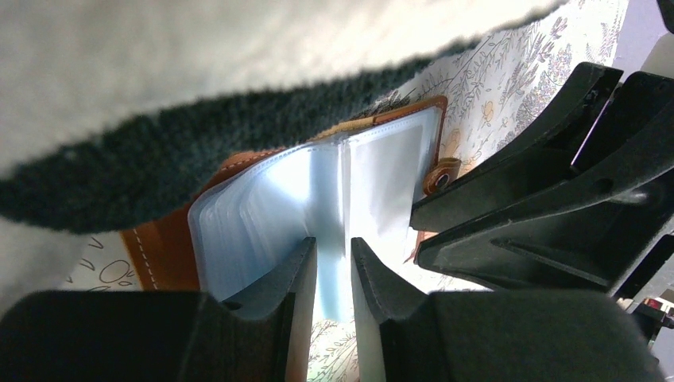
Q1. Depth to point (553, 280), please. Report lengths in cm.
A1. Roughly 16.0 cm

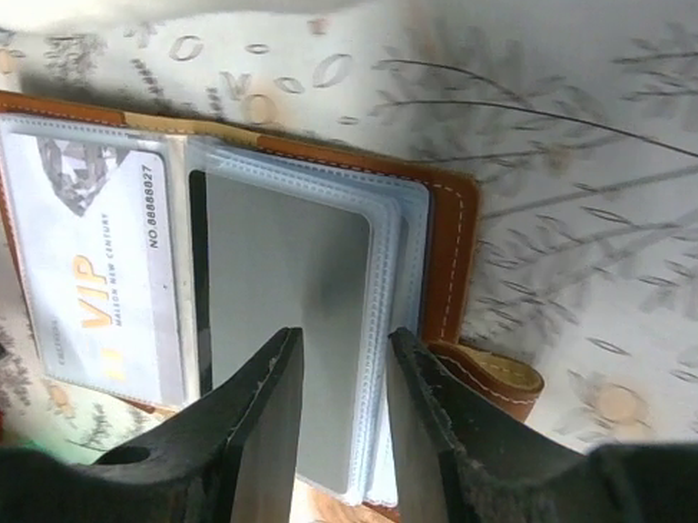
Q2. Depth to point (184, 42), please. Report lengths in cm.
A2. Roughly 16.2 cm

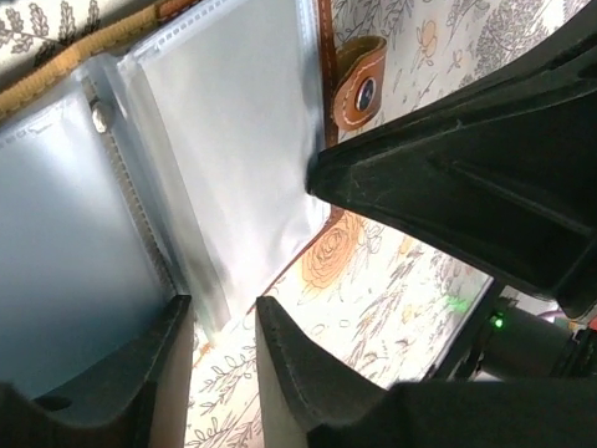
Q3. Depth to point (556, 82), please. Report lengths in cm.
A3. Roughly 14.5 cm

